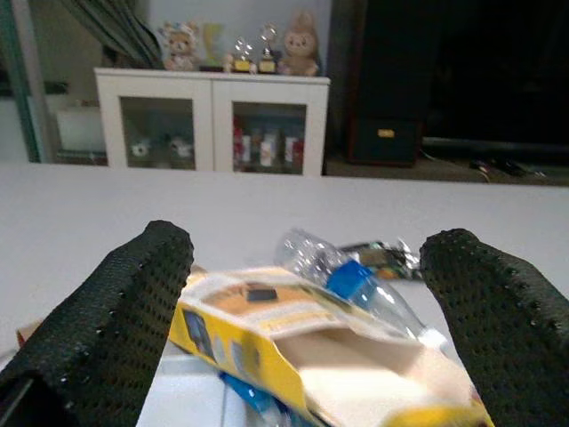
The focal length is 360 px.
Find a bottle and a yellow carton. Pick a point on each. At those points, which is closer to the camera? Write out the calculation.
Bottle: pixel (307, 255), depth ≈ 31.5 cm
Yellow carton: pixel (271, 329), depth ≈ 16.1 cm
Depths: 16.1 < 31.5
Closer to the camera: yellow carton
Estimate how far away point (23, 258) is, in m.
0.37
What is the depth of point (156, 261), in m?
0.08
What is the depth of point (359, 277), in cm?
27.2
